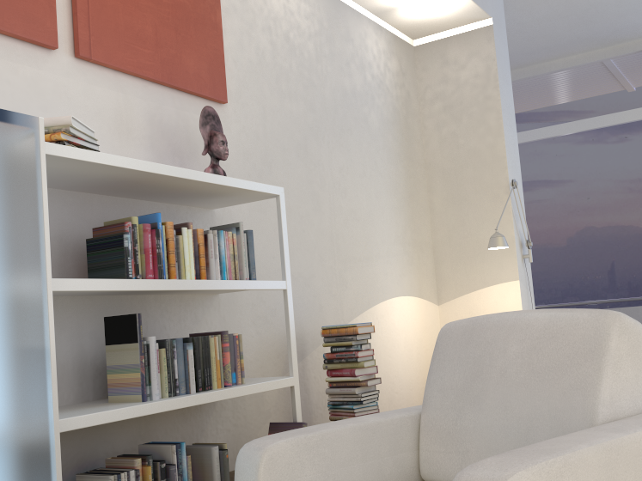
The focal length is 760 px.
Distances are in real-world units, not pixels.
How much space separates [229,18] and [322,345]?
1.94m

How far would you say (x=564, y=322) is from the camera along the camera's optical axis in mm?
2015

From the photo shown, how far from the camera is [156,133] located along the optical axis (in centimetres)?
374

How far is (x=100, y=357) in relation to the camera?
3265 millimetres

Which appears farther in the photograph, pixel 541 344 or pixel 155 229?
pixel 155 229

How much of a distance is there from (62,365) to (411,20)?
4192mm

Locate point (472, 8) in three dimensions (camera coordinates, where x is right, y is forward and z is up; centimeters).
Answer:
(119, 599, 182)

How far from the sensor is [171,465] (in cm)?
296

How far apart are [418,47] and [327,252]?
2.50 meters

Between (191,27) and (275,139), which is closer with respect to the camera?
(191,27)

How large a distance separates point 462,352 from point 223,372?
139cm

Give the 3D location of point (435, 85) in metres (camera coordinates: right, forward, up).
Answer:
(0.97, 6.45, 1.31)

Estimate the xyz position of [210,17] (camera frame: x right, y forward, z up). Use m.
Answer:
(-0.59, 4.16, 1.20)

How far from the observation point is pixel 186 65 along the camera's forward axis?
3.94 m

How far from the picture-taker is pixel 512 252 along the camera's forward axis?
6.02m

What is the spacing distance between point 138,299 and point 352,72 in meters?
2.75

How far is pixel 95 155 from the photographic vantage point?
279cm

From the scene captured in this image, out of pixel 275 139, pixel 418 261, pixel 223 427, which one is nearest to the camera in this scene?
pixel 223 427

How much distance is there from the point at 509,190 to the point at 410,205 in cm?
80

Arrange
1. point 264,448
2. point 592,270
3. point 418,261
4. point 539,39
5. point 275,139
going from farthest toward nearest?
point 592,270 > point 539,39 > point 418,261 > point 275,139 > point 264,448

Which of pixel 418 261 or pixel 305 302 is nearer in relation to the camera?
pixel 305 302

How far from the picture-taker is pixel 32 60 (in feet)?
10.4

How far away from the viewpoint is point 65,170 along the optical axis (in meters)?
2.87
